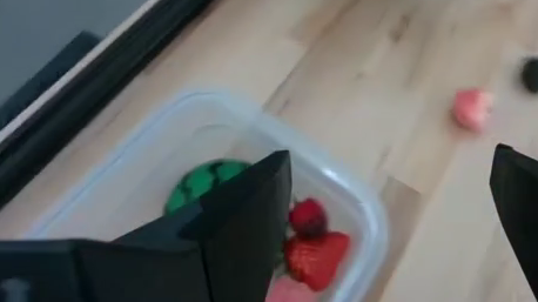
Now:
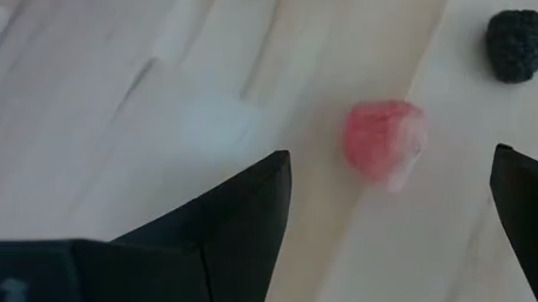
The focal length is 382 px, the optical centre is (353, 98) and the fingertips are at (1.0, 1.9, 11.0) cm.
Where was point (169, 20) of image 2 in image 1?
[371, 57]
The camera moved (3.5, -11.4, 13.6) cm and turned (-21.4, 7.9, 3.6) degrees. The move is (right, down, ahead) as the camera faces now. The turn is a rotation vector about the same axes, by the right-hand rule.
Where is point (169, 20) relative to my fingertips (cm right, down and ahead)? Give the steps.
Same point in image 1: (371, 57)
Lens distortion: small
With the camera's turn undone = (371, 57) rotated by (21.4, -7.9, -3.6) degrees = (309, -101)
Shift in x = 309 - 169 = 140 px
Pixels from centre = 309 - 353 = -44 px
Depth = (focal length * move right - pixels from centre * move ahead) / shift = (382 * 3.5 - (-44) * 13.6) / 140 = (1337 - (-598.4)) / 140 = 1935.4 / 140 = 13.8 cm
Right of the camera = (x - centre x) * depth / focal length = (169 - 353) * 13.8 / 382 = -6.6 cm
Down from the camera = (y - centre y) * depth / focal length = (20 - 98) * 13.8 / 382 = -2.8 cm
From the fingertips = (right, down, depth) - fingertips = (-6.6, -2.8, 13.8) - (1.0, 1.9, 11.0) = (-7.6, -4.7, 2.8) cm
Between the fingers? no
